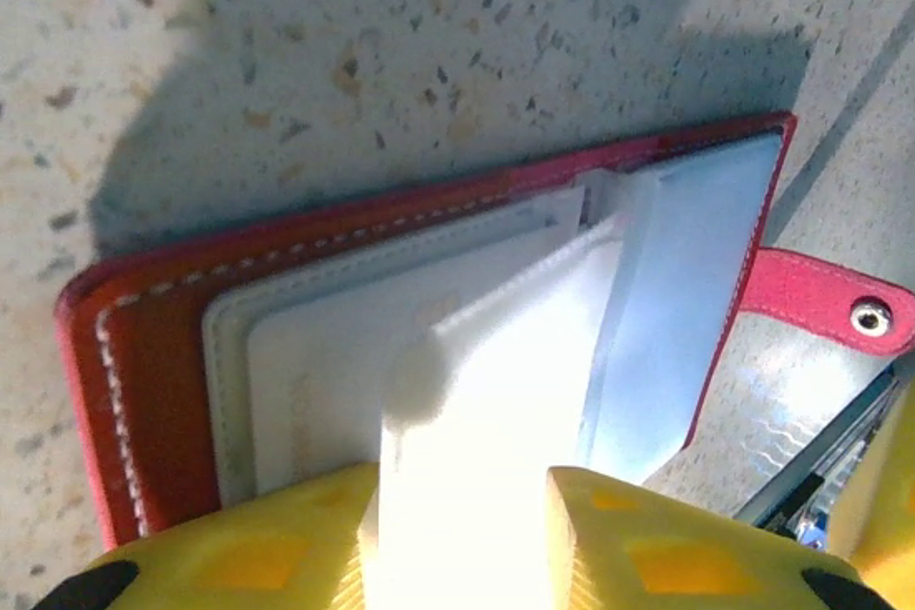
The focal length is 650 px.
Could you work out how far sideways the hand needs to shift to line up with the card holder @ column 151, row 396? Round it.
3 centimeters left.
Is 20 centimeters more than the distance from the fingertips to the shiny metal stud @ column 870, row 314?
Yes.
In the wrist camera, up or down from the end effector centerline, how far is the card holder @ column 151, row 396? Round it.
3 centimeters up.
